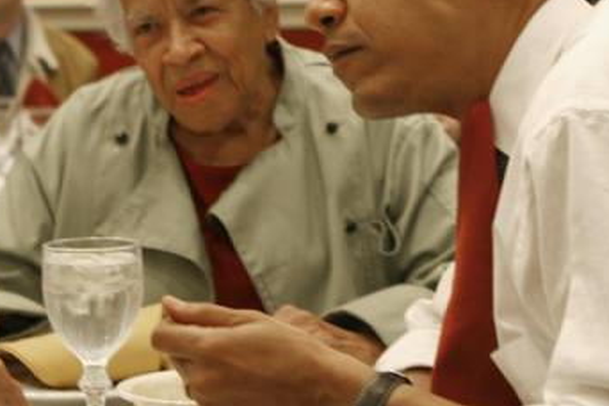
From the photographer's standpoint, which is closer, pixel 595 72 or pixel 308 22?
pixel 595 72

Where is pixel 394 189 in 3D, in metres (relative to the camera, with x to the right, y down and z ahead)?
(0.13, -0.02, 2.28)

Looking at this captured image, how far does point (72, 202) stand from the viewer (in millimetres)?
2287

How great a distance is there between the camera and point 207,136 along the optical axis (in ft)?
7.67

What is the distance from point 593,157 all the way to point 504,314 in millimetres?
201

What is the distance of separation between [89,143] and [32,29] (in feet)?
9.21

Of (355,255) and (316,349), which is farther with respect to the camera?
(355,255)

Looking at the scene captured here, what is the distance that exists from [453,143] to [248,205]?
1.14ft

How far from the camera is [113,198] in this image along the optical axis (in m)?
2.29

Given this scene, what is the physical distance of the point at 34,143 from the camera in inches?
91.8

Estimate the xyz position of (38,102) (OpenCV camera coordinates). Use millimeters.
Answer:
(-640, -243, 3765)

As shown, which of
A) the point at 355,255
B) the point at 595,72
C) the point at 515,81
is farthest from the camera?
the point at 355,255

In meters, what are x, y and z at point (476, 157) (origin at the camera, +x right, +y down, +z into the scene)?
(0.16, -0.04, 1.44)

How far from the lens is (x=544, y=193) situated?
3.87 ft

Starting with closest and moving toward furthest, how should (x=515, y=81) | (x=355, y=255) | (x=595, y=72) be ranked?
(x=595, y=72), (x=515, y=81), (x=355, y=255)

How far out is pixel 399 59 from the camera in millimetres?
1437

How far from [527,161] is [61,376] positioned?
70 cm

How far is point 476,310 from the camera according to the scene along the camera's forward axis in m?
1.40

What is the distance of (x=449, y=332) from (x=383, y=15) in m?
0.30

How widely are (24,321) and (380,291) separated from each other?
50 cm

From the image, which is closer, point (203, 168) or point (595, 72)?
point (595, 72)

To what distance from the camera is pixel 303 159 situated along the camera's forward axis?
2273mm

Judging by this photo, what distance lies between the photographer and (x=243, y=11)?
2.28 metres
